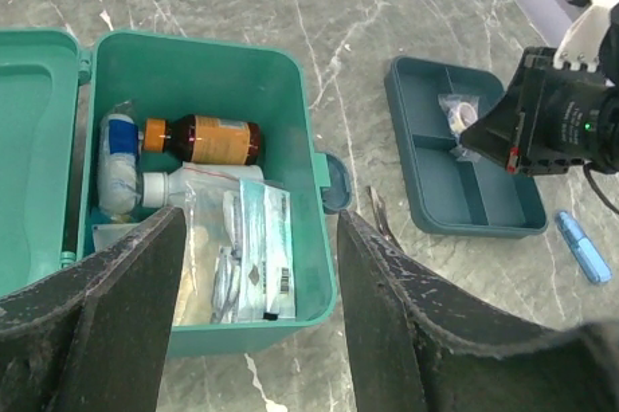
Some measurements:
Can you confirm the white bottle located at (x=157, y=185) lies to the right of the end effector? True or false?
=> False.
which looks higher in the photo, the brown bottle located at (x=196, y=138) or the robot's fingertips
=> The brown bottle located at (x=196, y=138).
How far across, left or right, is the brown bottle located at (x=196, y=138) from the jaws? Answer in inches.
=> 3 inches to the left.
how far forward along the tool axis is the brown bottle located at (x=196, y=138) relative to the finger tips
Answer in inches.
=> 9 inches.
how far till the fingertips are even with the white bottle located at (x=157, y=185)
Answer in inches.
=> 7 inches.
